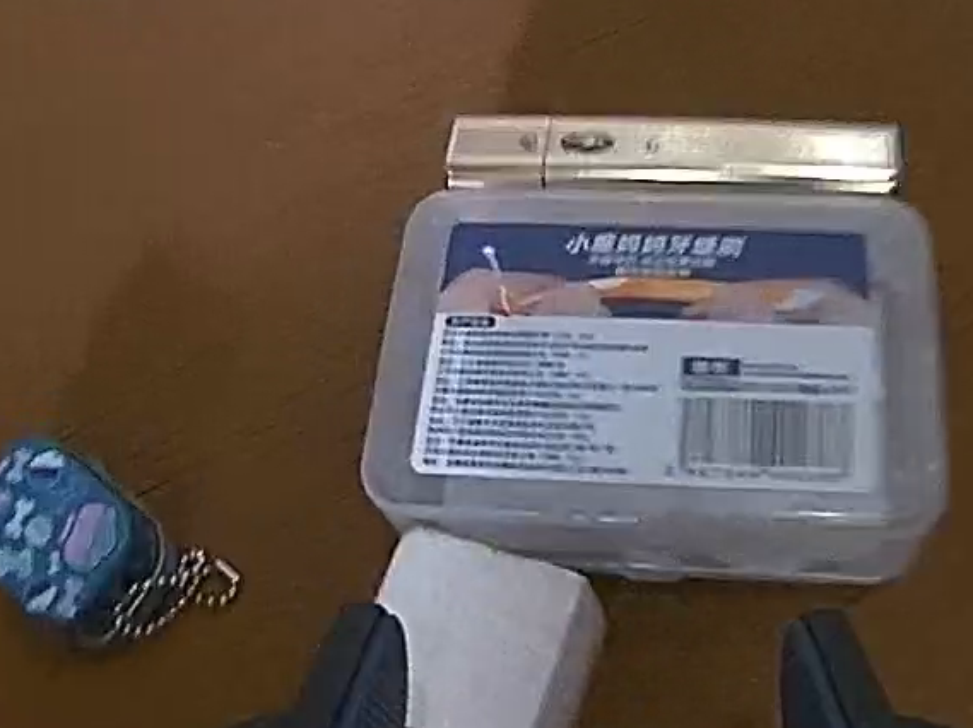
(1) Were the photo reflected across its horizontal midline, where would the gold bar end up, right or left?
Solution: Right.
(2) If this photo were flipped upside down, would the white block seen at 496,674 appear above the gold bar?
Solution: Yes.
(3) Keeping the gold bar visible while masking the white block seen at 496,674, from which side of the image should a card slide in: left or right?
Solution: Left.
